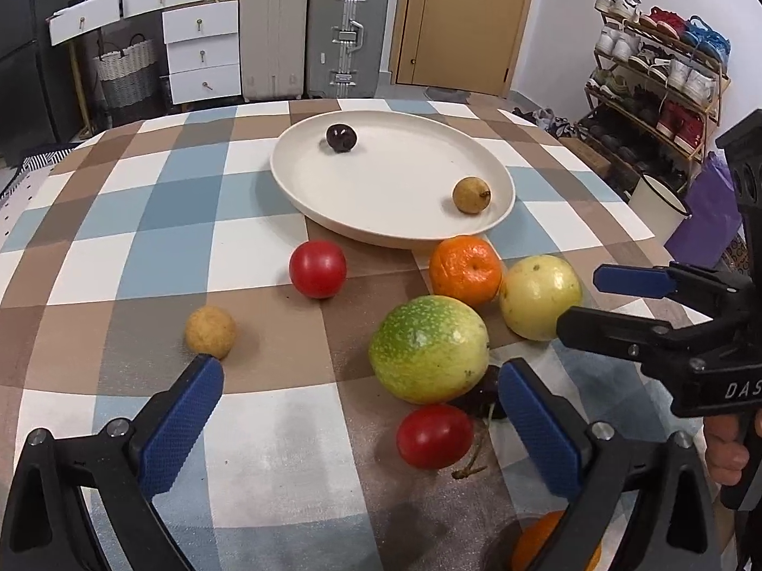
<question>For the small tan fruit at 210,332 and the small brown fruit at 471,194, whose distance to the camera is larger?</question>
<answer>small brown fruit</answer>
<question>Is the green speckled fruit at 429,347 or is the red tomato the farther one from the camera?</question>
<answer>red tomato</answer>
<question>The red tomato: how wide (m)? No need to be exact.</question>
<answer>0.03</answer>
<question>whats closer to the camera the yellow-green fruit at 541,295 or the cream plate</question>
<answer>yellow-green fruit</answer>
